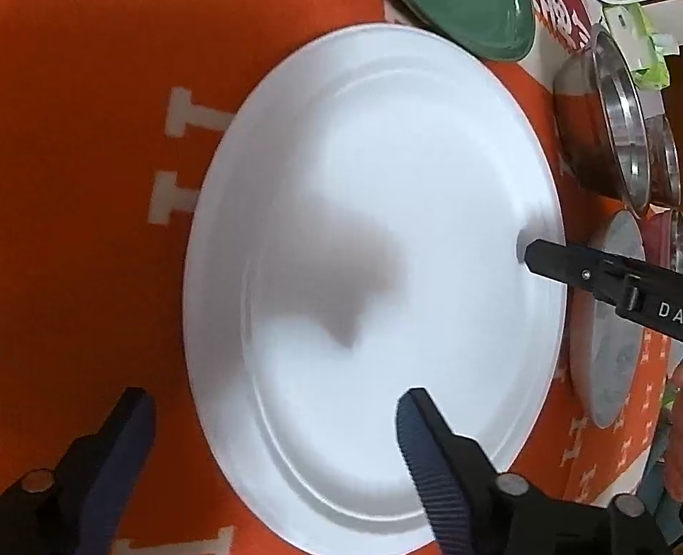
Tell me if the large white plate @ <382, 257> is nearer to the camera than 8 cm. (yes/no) no
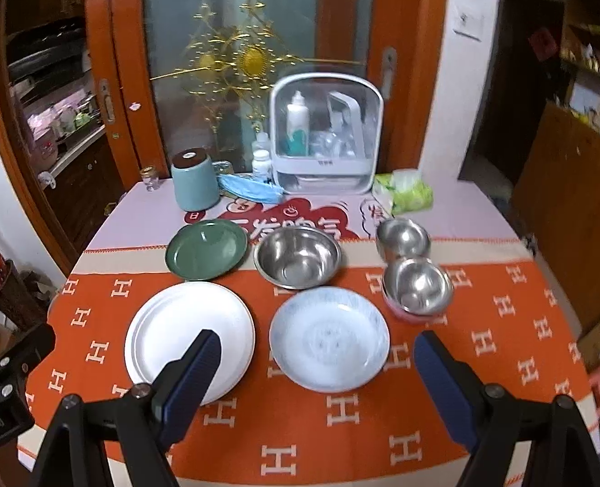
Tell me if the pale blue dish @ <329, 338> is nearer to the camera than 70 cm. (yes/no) yes
